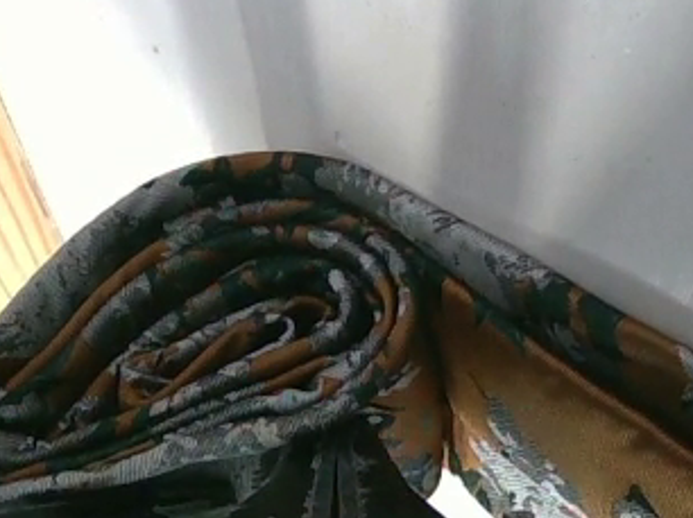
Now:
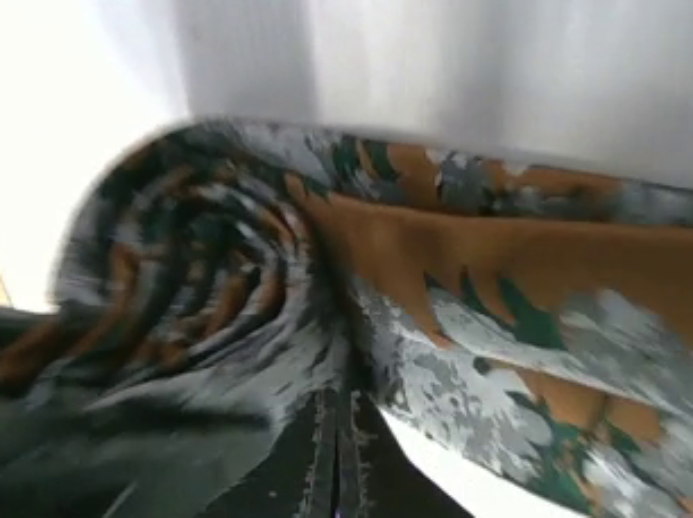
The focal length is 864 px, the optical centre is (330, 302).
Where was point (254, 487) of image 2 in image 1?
on the gripper
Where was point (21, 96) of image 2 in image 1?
[110, 121]
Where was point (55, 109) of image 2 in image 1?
[150, 145]
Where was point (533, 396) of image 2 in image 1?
out of view
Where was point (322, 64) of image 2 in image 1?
[511, 217]
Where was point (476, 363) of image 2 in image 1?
out of view
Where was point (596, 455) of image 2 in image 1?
out of view
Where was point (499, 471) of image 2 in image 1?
out of view
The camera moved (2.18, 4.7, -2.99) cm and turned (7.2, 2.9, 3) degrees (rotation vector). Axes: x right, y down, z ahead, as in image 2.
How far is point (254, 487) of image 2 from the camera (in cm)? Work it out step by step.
Match in image 1: it moves with the camera, so can't triangulate
Depth by eye ~ 10.0 cm
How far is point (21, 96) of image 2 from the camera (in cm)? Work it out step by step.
Match in image 1: (110, 121)
Lens distortion: small
Corrected for the turn = (110, 121) rotated by (-7.2, -2.9, -3) degrees = (61, 243)
Parallax in y = 243 - 96 = 147 px
Pixels from centre = 243 - 302 = -59 px
Depth = (focal length * move down - pixels from centre * move ahead) / parallax = (864 * 4.7 - (-59) * (-2.99)) / 147 = (4060.8 - 176.41) / 147 = 3884.39 / 147 = 26.4 cm
